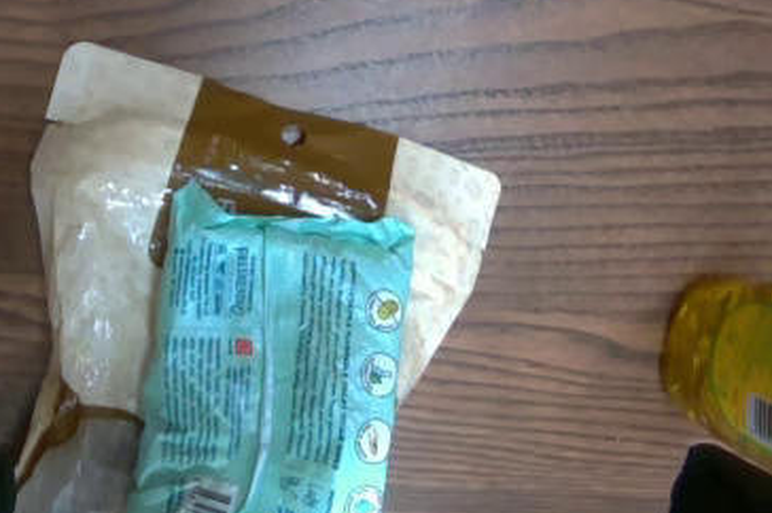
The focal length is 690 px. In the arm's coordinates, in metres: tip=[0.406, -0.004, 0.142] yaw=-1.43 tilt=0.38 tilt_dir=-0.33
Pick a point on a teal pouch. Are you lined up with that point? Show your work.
Teal pouch: at (281, 306)
Going straight down, the gripper lands at: (264, 304)
Gap right in the picture ≈ 0.005 m
Gap up in the picture ≈ -0.001 m
Picture right, in the arm's axes = (cos(yaw), sin(yaw)) = (cos(-1.43), sin(-1.43)) = (0.140, -0.990)
Picture up, in the arm's axes = (-sin(yaw), cos(yaw)) = (0.990, 0.140)
Move = gap right · picture right + gap up · picture up = 0.005 · (0.140, -0.990) + (-0.001) · (0.990, 0.140) = (0.000, -0.005) m
Goal = tip + move = (0.406, -0.004) + (0.000, -0.005) = (0.406, -0.009) m
Length of the move = √(0.000² + (-0.005)²) = 0.005 m
Lined up (within 0.02 m)? 0.005 < 0.02, so yes
